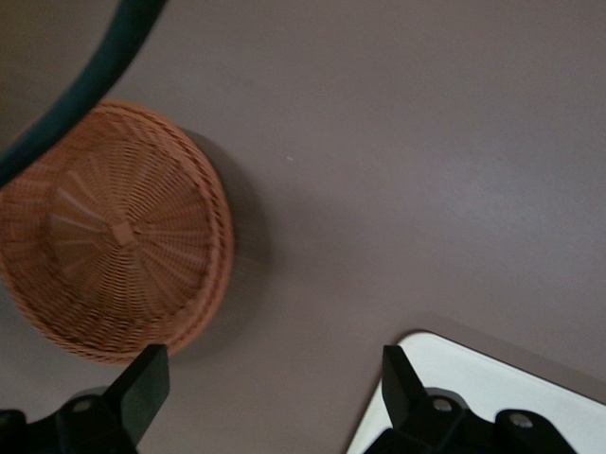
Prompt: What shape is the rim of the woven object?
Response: The rim of the woven object is round.

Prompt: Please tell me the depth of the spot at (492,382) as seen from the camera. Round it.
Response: 40 centimeters, roughly.

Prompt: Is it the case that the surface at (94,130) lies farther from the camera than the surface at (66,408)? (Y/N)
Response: Y

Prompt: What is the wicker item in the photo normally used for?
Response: It is normally used for holding or carrying things such as bread or fruit.

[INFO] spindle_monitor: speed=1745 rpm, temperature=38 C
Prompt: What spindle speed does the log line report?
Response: The log line reports a spindle speed of 1745 rpm.

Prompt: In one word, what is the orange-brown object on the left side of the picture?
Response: Basket

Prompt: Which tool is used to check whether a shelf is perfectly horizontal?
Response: A spirit level

